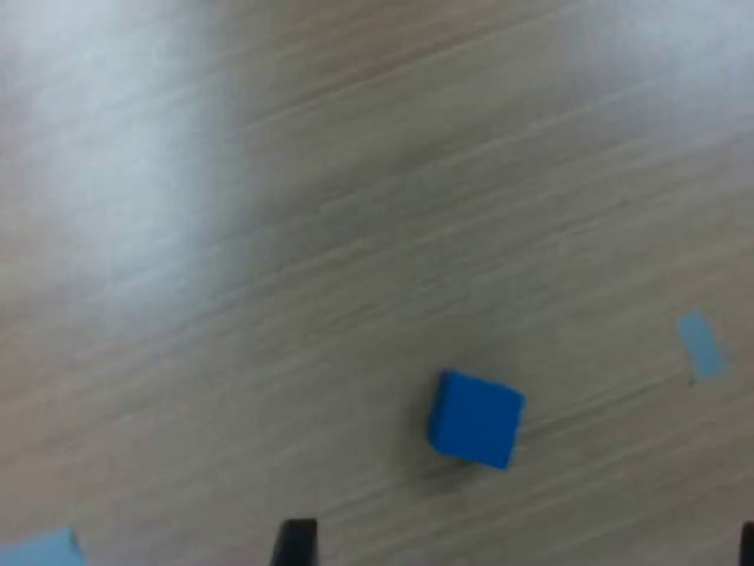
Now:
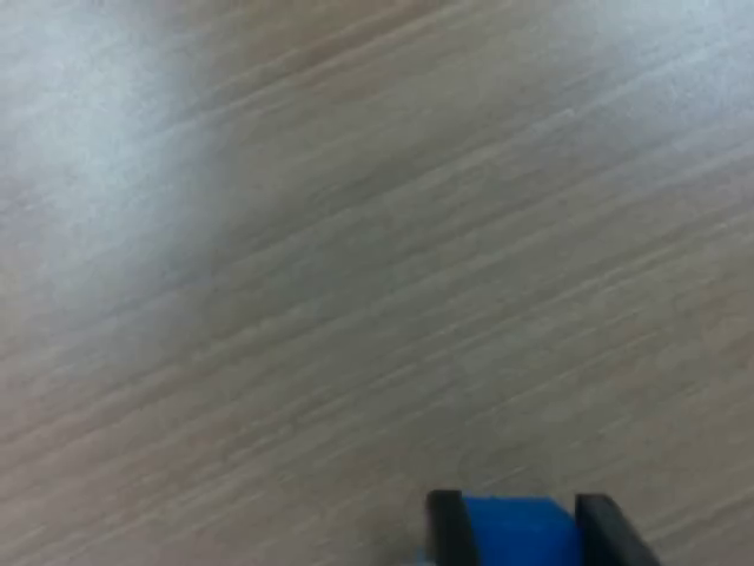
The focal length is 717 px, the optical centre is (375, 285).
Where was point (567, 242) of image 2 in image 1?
[545, 207]
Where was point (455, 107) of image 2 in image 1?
[475, 108]
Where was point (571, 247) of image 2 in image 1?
[548, 210]
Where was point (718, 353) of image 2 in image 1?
[640, 288]
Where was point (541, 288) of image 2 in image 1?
[525, 237]
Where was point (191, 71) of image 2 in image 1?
[294, 71]
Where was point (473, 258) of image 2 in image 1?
[480, 214]
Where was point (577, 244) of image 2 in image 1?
[552, 209]
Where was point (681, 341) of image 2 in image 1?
[617, 278]
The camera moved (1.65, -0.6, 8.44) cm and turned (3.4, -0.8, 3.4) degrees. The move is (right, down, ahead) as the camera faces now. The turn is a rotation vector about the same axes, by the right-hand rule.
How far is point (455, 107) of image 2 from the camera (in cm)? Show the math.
Same point in image 1: (475, 108)
Lens distortion: small
Without the rotation = (475, 108) rotated by (-3.4, 0.8, -3.4) degrees = (475, 146)
Shift in y = 146 - 107 = 39 px
Pixels from centre = 146 - 285 = -139 px
Depth = (focal length · move down - pixels from centre · move ahead) / shift = (717 · (-0.6) - (-139) · 8.44) / 39 = (-430.2 - (-1173.16)) / 39 = 742.96 / 39 = 19.1 cm
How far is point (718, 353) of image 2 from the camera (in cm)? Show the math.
Same point in image 1: (640, 288)
Lens distortion: small
Without the rotation = (640, 288) rotated by (-3.4, 0.8, -3.4) degrees = (653, 315)
Shift in x = 653 - 718 = -65 px
Pixels from centre = 653 - 375 = 278 px
Depth = (focal length · move right - pixels from centre · move ahead) / shift = (717 · 1.65 - 278 · 8.44) / (-65) = (1183.05 - 2346.32) / (-65) = -1163.27 / (-65) = 17.9 cm
